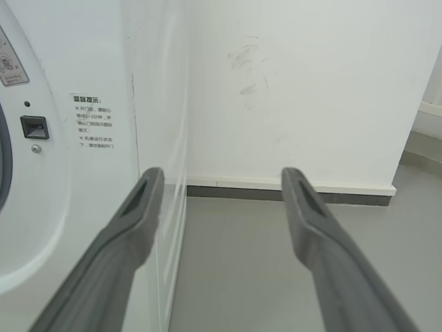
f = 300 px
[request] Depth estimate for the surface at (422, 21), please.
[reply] approx. 30.1 inches
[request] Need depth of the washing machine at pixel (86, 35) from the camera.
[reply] approx. 8.7 inches
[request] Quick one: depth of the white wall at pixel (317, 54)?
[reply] approx. 32.2 inches
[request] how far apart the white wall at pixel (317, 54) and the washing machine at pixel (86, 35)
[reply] approx. 28.7 inches
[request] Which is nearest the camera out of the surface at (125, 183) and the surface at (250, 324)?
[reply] the surface at (125, 183)
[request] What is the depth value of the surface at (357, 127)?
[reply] approx. 35.8 inches
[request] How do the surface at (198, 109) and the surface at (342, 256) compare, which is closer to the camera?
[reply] the surface at (342, 256)
